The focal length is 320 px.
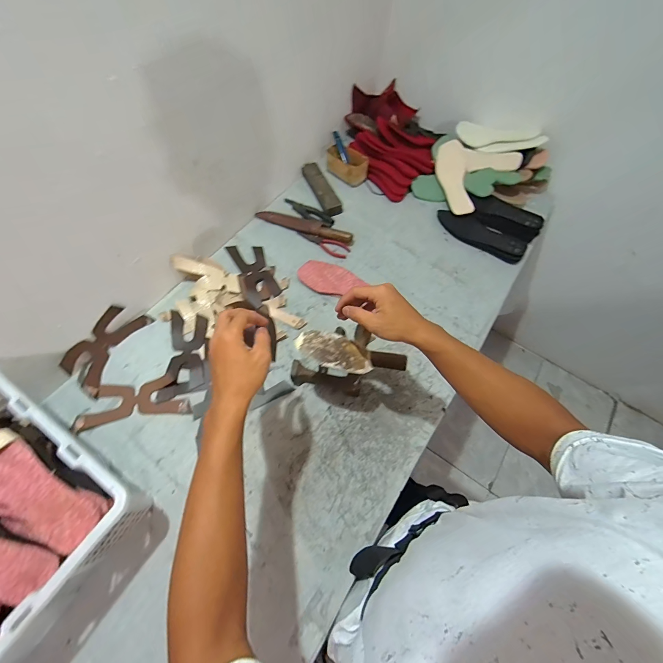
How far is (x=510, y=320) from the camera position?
1.470 m

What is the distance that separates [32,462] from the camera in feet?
1.421

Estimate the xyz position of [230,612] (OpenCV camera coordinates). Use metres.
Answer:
(-0.091, 0.253, 0.287)

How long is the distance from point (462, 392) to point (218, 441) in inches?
12.42

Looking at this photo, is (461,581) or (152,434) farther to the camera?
(152,434)

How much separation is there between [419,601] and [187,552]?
212mm

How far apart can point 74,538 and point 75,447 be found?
119 mm

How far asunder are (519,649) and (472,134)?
112.5 cm

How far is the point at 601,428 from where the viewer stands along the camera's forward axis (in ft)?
4.530

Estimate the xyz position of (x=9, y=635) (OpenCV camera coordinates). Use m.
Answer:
(-0.376, 0.355, 0.371)

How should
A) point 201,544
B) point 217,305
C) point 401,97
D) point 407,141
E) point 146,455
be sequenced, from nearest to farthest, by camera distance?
1. point 201,544
2. point 146,455
3. point 217,305
4. point 407,141
5. point 401,97

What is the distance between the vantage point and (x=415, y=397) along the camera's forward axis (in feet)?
2.235

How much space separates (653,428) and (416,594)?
5.466 ft

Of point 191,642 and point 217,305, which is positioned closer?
point 191,642

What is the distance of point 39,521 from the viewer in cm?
41.7

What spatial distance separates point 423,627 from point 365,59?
137.8 cm

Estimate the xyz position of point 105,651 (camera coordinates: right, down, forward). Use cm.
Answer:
(-34.0, 48.2, 47.9)

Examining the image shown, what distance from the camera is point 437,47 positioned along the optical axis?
34.01 inches

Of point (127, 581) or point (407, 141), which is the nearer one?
point (127, 581)

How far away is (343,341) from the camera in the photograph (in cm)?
54.3

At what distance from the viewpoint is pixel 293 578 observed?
1.741ft

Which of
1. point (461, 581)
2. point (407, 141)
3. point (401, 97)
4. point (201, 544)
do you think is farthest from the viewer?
point (401, 97)

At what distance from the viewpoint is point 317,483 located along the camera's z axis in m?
0.602
